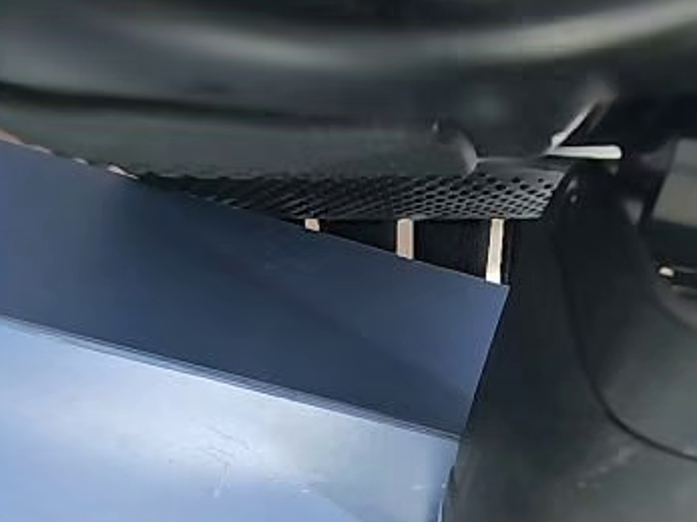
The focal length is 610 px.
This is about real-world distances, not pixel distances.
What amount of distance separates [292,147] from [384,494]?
5.8 cm

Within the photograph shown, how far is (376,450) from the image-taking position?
0.288 feet

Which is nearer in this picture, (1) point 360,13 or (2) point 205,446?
(1) point 360,13

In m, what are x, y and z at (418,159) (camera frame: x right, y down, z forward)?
(0.007, -0.010, 0.061)

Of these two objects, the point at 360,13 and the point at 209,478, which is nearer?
the point at 360,13

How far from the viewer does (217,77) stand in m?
0.056

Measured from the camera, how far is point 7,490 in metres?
0.108

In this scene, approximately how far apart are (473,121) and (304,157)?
1.7 cm

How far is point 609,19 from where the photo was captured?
0.047 m

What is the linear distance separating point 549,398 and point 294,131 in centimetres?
3.7

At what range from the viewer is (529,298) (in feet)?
0.212

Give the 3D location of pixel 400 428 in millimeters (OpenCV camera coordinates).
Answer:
(7, 24, 85)

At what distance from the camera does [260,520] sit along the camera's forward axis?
102mm

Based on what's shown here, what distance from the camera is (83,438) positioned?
98 millimetres

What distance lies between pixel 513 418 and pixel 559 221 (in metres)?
0.023

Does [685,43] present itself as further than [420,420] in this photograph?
No

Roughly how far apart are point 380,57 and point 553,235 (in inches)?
1.01

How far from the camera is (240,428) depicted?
0.295 feet

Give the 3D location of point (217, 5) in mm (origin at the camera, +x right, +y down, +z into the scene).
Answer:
(-10, -20, 51)

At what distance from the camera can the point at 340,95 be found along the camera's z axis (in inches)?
2.16
